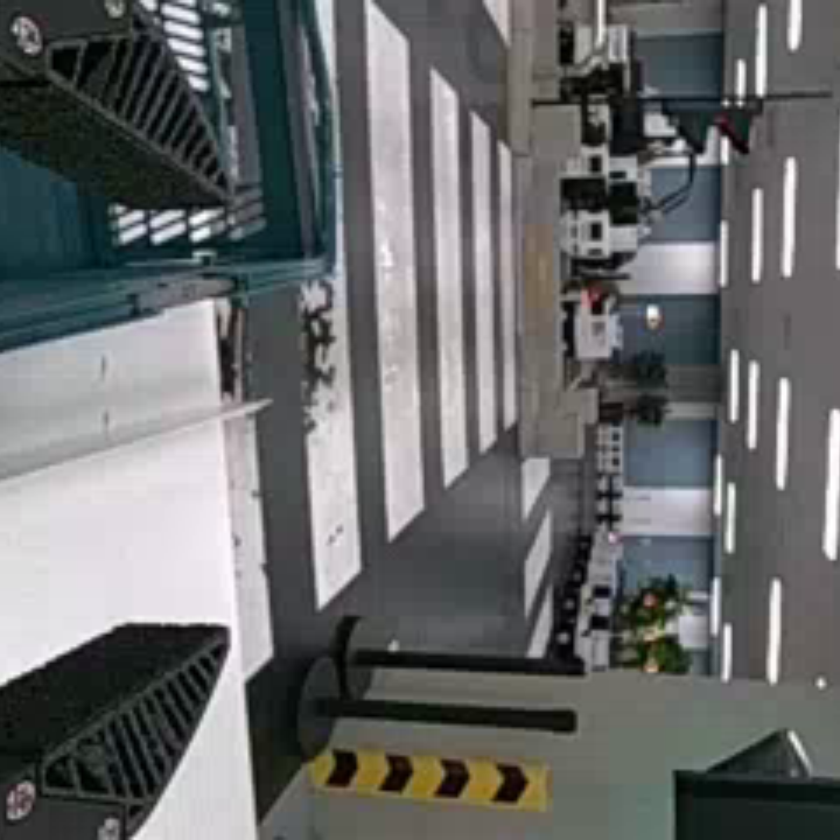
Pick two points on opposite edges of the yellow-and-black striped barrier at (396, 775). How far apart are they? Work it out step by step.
True size ≈ 77.3 cm
Endpoints: (312, 768), (546, 790)
Size in the image = √((546 − 312)² + (790 − 768)²) = 235 px
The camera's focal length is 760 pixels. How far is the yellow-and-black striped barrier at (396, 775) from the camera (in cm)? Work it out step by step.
Depth = focal length × true size / size in the image = 760 × 77.3 / 235 = 250.0 cm
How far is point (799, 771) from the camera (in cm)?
173.8
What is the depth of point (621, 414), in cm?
1231.7
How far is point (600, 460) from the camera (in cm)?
1248.5
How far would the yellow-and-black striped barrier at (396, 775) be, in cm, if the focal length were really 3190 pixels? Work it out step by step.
Depth = focal length × true size / size in the image = 3190 × 77.3 / 235 = 1049.3 cm
